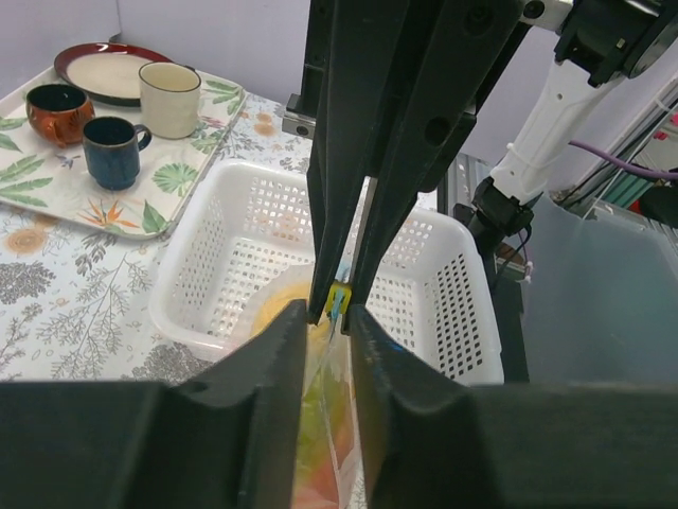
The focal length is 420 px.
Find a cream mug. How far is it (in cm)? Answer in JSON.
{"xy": [171, 85], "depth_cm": 64.0}
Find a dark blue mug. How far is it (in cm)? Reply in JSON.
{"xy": [111, 145], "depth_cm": 50.4}
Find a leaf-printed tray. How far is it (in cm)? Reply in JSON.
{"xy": [46, 179], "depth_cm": 54.4}
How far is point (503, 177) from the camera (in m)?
0.576
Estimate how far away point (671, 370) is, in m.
0.646
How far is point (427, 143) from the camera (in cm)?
13.6
